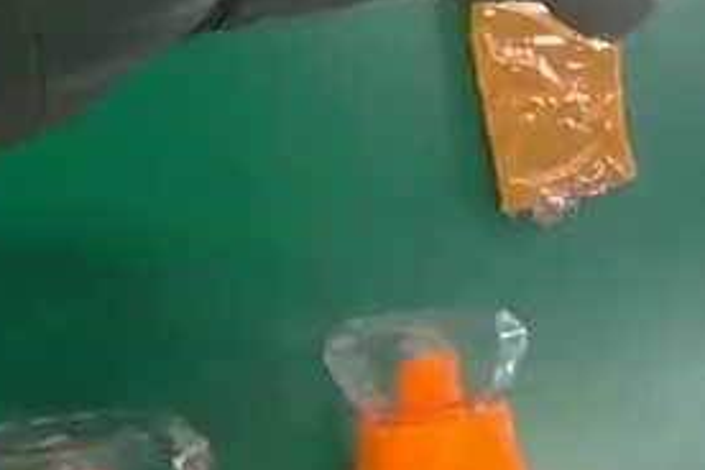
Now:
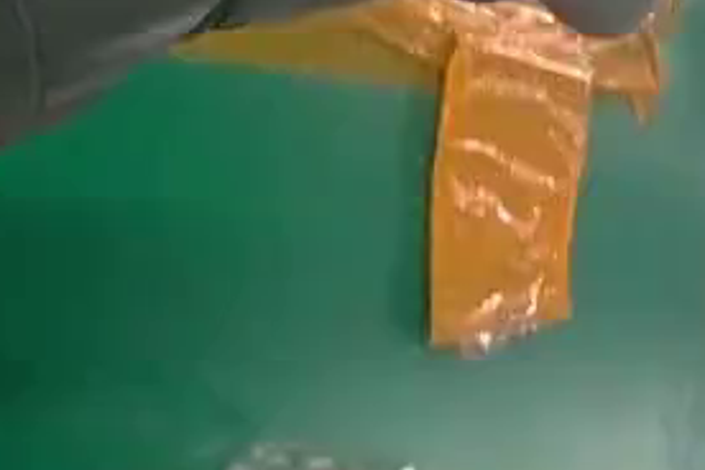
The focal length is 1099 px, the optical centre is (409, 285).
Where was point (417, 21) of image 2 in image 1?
out of view
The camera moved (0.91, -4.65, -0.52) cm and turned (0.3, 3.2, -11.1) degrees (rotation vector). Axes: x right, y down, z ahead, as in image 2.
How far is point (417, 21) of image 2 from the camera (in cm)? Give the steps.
In image 1: out of view, so can't triangulate
Estimated depth ~ 40.6 cm
